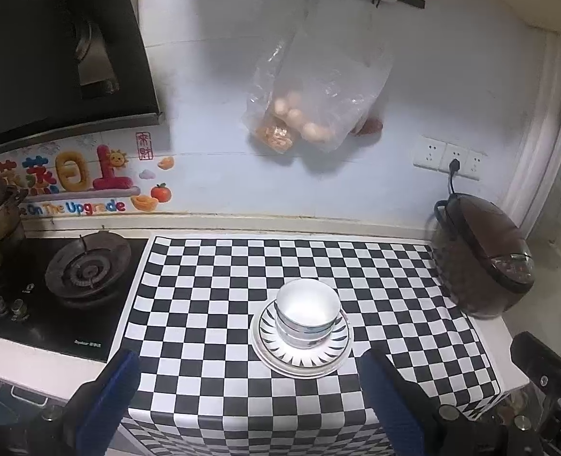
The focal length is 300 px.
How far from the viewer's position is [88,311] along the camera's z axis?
55.9cm

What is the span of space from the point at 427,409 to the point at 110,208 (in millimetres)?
943

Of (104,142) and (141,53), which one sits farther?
(104,142)

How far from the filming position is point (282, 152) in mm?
757

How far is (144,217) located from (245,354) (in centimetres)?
53.3

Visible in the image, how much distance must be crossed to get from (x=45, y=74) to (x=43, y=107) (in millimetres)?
68

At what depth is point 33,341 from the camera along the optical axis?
0.463 metres

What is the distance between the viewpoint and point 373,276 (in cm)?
76.2

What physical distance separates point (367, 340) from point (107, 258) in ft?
2.211

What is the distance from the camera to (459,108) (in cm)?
66.9

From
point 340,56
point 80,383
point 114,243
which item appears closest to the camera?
point 80,383

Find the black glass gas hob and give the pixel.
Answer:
[52,291]

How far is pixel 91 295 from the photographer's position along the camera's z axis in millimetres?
593

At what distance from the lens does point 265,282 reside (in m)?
0.711

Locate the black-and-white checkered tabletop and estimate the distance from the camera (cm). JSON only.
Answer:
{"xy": [197, 305], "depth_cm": 63.0}

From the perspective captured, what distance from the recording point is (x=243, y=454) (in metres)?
0.517

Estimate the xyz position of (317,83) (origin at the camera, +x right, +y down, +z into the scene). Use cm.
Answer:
(8.5, -31.2, 58.5)

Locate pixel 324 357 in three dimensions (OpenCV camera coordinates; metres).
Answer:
(0.088, 0.241, 0.518)
